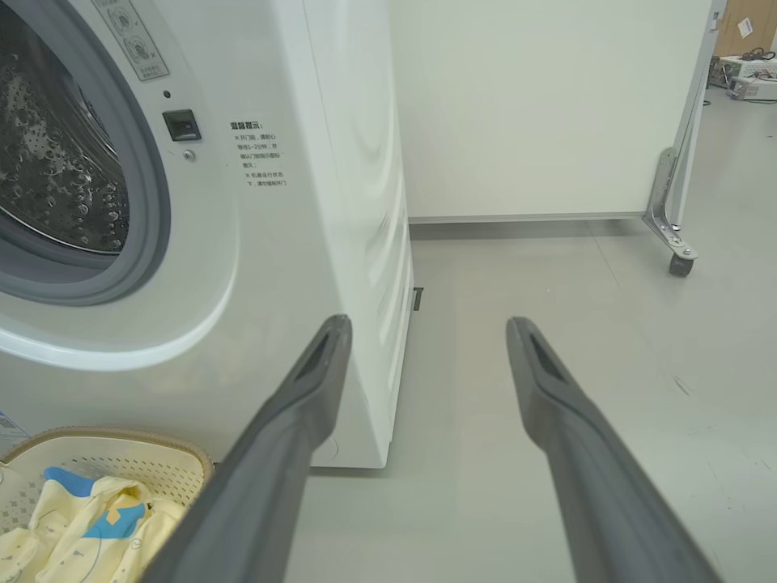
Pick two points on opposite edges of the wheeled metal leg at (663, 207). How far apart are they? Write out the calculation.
Physical size ≈ 24.3 cm
Edge pixels: (656, 170), (677, 275)
Size in the image = sqrt((677 - 656)^2 + (275 - 170)^2) = 107 px
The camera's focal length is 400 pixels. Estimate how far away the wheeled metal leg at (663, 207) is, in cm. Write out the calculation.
Depth = focal length * physical size / size in the image = 400 * 24.3 / 107 = 90.8 cm
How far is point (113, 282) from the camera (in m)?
0.36
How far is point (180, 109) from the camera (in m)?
0.27
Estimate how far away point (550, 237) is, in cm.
100.7
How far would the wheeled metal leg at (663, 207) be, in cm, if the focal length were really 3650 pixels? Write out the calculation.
Depth = focal length * physical size / size in the image = 3650 * 24.3 / 107 = 828.9 cm
